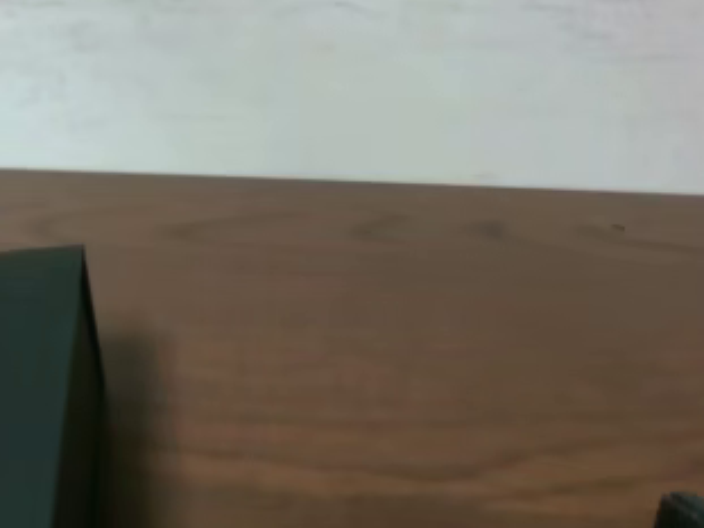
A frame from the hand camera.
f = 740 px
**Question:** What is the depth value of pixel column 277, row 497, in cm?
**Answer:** 31.6

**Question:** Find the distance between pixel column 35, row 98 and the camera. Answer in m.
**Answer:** 0.584

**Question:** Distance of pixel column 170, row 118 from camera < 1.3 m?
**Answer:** Yes.

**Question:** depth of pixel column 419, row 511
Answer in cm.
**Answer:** 31.3

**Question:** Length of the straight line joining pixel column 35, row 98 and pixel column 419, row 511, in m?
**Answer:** 0.463

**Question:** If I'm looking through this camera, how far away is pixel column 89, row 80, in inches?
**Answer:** 22.7

